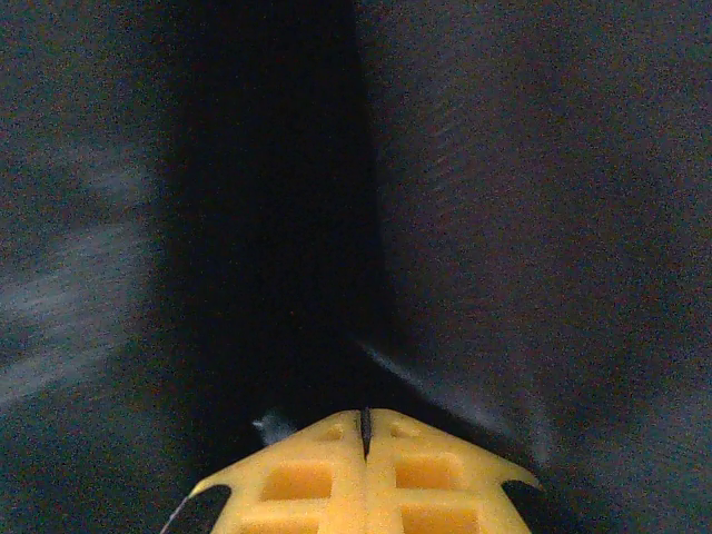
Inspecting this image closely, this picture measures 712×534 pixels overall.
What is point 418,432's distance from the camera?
0.259 ft

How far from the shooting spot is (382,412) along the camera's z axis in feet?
0.28

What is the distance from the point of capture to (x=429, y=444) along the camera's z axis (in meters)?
0.07

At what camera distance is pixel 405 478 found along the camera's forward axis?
0.07 m

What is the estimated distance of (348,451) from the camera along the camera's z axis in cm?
7.2

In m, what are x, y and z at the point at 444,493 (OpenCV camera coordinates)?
(0.012, 0.032, 0.061)

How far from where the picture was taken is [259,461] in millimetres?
70

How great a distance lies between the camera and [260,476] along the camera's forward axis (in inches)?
2.59

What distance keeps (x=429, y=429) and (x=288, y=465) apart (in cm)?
2.6

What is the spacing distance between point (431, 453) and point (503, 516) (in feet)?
0.06

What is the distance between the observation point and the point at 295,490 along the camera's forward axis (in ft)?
0.24

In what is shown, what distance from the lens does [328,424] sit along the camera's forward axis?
0.273 ft

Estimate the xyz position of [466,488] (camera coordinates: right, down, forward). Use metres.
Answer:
(0.016, 0.032, 0.063)

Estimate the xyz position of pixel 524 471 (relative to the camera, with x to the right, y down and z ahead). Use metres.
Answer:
(0.025, 0.031, 0.066)
